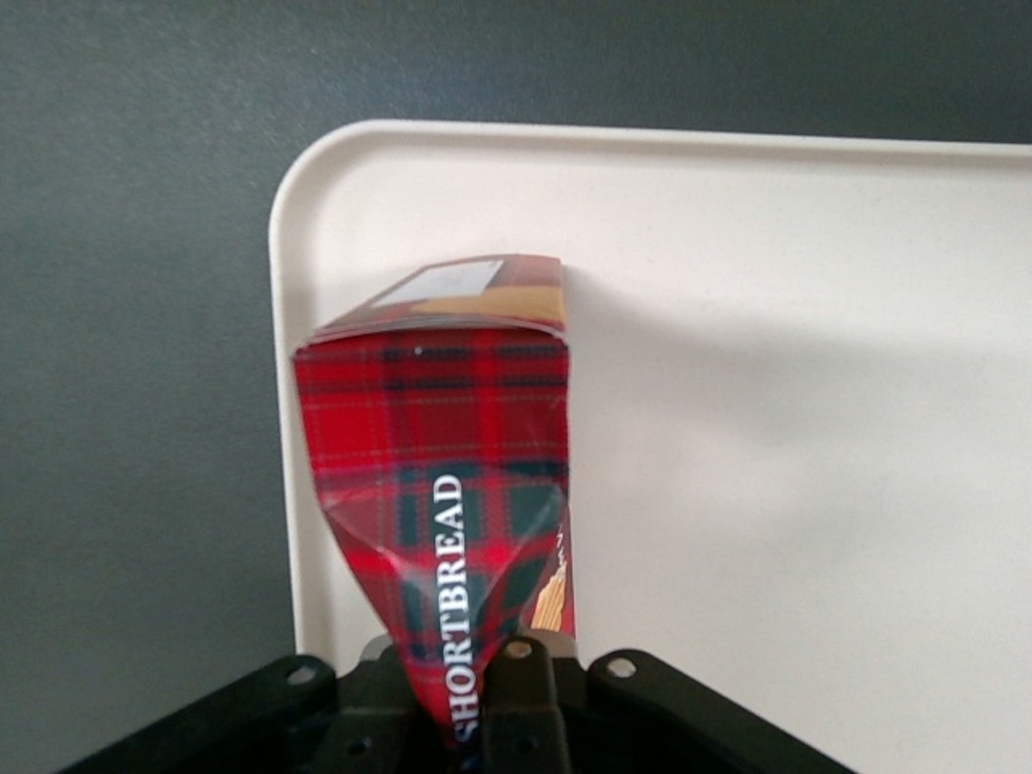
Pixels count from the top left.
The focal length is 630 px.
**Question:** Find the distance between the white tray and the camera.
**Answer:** Around 0.209 meters.

